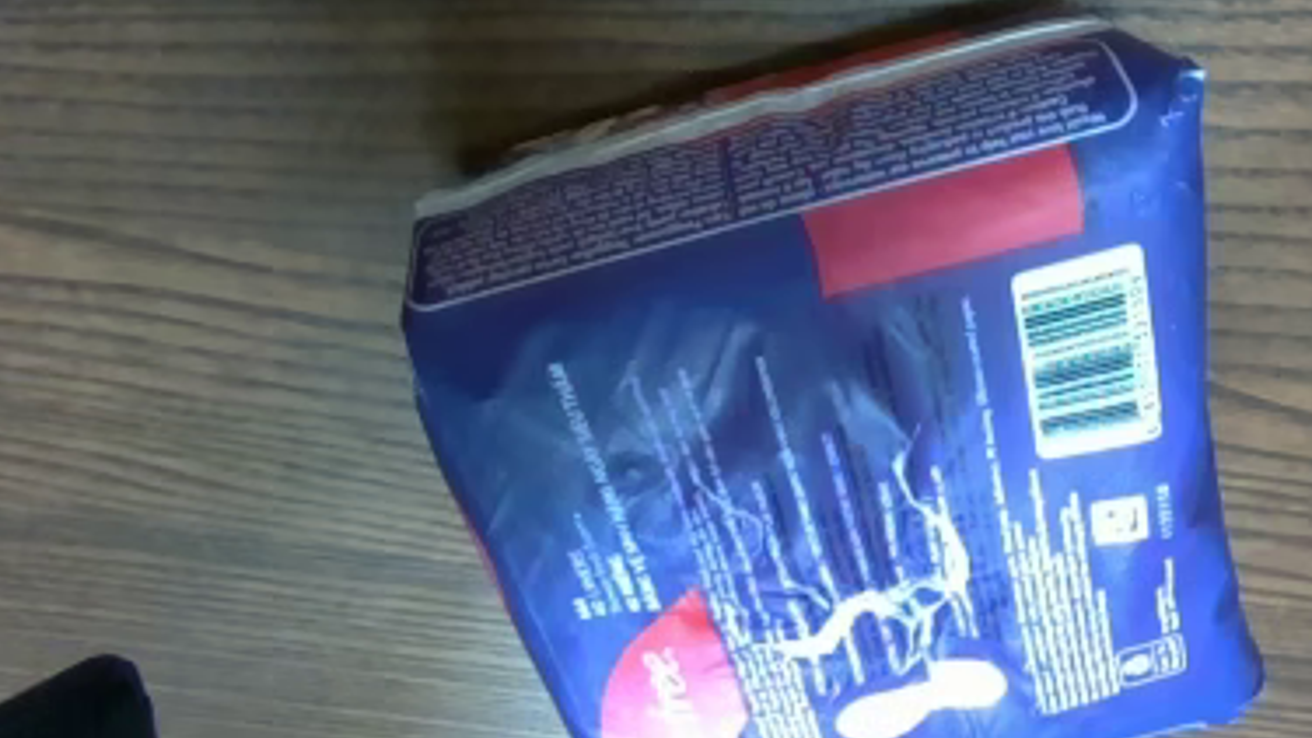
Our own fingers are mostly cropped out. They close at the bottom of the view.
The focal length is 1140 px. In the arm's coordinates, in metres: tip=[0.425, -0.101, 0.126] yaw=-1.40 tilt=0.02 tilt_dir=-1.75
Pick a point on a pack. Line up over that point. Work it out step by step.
Pack: pixel (802, 316)
Spot straight below the gripper: (707, 326)
Gap right in the image ≈ 0.013 m
Gap up in the image ≈ 0.002 m
Image right, in the arm's axes = (cos(yaw), sin(yaw)) = (cos(-1.40), sin(-1.40)) = (0.170, -0.985)
Image up, in the arm's axes = (-sin(yaw), cos(yaw)) = (0.985, 0.170)
Move = gap right × image right + gap up × image up = 0.013 × (0.170, -0.985) + 0.002 × (0.985, 0.170) = (0.004, -0.012) m
Goal = tip + move = (0.425, -0.101) + (0.004, -0.012) = (0.429, -0.113) m
Length of the move = √(0.004² + (-0.012)²) = 0.013 m
Lined up before moving (within 0.02 m)? 0.013 < 0.02, so yes
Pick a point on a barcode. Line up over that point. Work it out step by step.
Barcode: pixel (1082, 299)
Spot straight below the gripper: (707, 326)
Gap right in the image ≈ 0.053 m
Gap up in the image ≈ 0.005 m
Image right, in the arm's axes = (cos(yaw), sin(yaw)) = (cos(-1.40), sin(-1.40)) = (0.170, -0.985)
Image up, in the arm's axes = (-sin(yaw), cos(yaw)) = (0.985, 0.170)
Move = gap right × image right + gap up × image up = 0.053 × (0.170, -0.985) + 0.005 × (0.985, 0.170) = (0.014, -0.051) m
Goal = tip + move = (0.425, -0.101) + (0.014, -0.051) = (0.439, -0.152) m
Length of the move = √(0.014² + (-0.051)²) = 0.053 m
Lined up before moving (within 0.02 m)? 0.053 ≥ 0.02, so no
